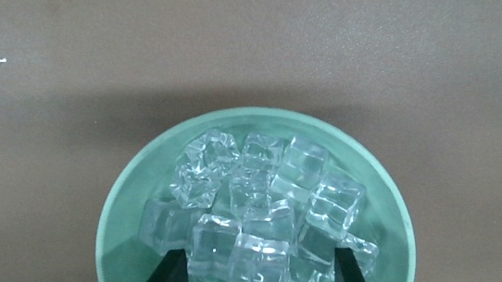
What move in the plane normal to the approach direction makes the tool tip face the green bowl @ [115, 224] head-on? 6.2 cm to the left / 2.1 cm up.
